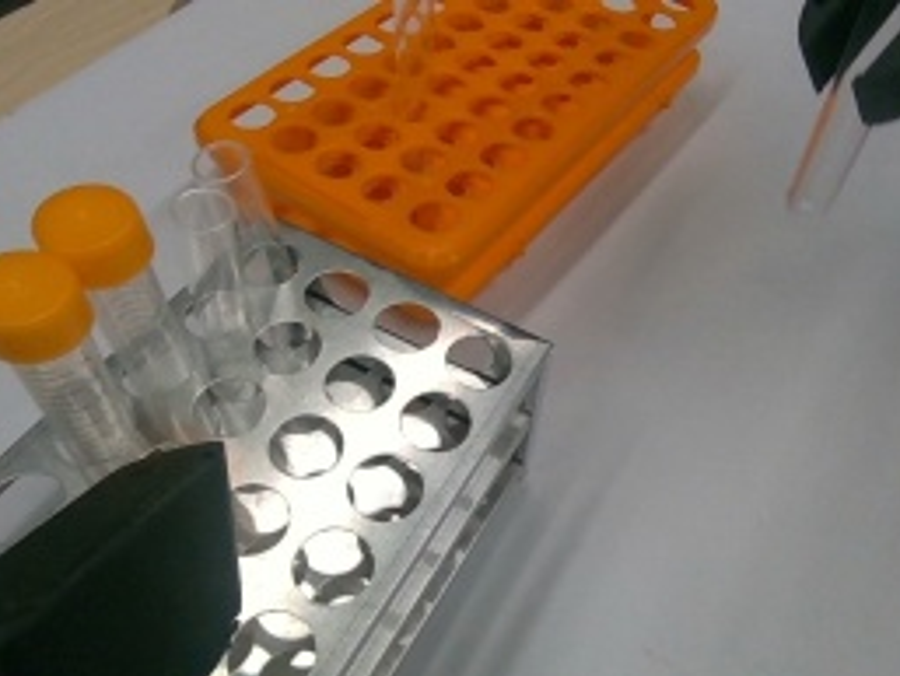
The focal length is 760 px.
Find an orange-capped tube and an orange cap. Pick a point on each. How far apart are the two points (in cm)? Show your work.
Orange-capped tube: at (22, 302), depth: about 14.3 cm
Orange cap: at (89, 229), depth: about 15.4 cm
Offset in the image plane: about 1.8 cm
Depth offset = 15.4 - 14.3 = 1.1 cm
Straight-line distance = sqrt(offset in the image plane^2 + depth offset^2) = sqrt(1.8^2 + 1.1^2) = 2.1 cm
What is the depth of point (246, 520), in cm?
18.1
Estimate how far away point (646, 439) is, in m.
0.293
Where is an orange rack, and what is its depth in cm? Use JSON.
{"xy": [425, 166], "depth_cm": 30.4}
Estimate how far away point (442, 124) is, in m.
0.308
